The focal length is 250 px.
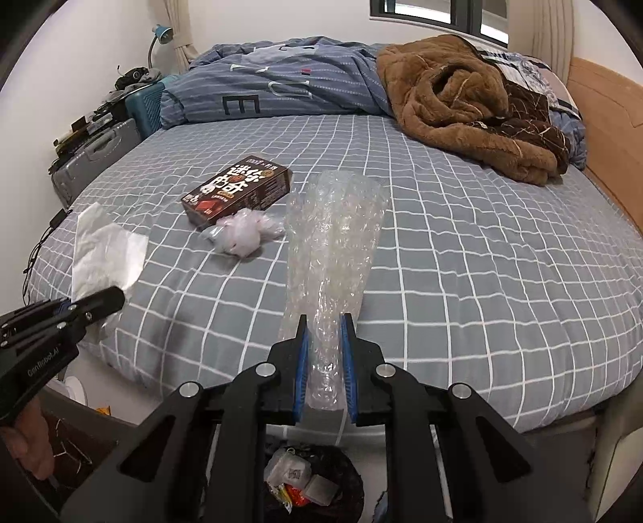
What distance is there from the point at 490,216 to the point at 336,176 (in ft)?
1.15

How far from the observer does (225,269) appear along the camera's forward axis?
28.5 centimetres

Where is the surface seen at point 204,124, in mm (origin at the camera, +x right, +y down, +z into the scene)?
(-498, -556, 799)

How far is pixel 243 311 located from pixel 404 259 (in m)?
0.19

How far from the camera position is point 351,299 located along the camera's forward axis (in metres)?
0.12

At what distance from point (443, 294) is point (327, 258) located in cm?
19.1

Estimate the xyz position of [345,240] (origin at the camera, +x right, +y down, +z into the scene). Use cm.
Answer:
(0.9, -1.1, 12.2)

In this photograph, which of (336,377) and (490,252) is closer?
(336,377)

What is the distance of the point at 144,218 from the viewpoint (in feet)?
1.20

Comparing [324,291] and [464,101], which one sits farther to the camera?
[464,101]

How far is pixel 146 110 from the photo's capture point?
0.76m

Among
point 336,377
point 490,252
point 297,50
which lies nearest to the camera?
point 336,377

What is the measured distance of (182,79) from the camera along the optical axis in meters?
0.71

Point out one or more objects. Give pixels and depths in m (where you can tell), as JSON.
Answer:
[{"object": "crumpled clear plastic bag", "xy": [245, 233]}, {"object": "dark brown snack box", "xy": [237, 189], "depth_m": 0.322}, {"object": "tissue", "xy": [105, 250]}]

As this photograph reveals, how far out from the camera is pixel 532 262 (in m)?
0.29

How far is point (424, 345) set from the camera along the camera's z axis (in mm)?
212

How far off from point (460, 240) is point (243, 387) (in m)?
0.34

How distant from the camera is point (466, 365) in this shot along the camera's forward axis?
0.20m
